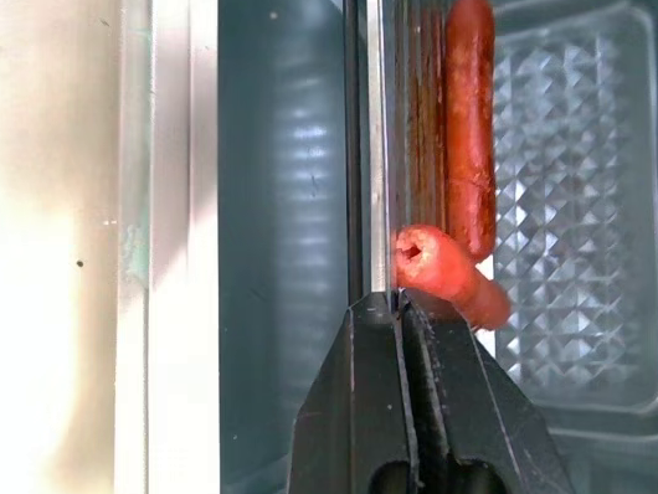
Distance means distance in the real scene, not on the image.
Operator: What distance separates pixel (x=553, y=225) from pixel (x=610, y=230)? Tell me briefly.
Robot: About 2.9 centimeters, straight-line.
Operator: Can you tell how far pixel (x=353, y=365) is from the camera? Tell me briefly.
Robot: Approximately 6.7 centimeters.
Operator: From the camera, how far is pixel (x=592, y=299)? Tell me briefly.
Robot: 25.6 centimeters, roughly.
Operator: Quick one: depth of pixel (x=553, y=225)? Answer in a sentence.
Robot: Pixel (x=553, y=225) sits about 27.3 centimeters away.
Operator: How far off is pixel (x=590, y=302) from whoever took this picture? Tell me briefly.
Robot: 25.6 centimeters, roughly.
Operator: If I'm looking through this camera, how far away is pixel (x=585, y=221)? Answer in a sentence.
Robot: Pixel (x=585, y=221) sits about 26.3 centimeters away.
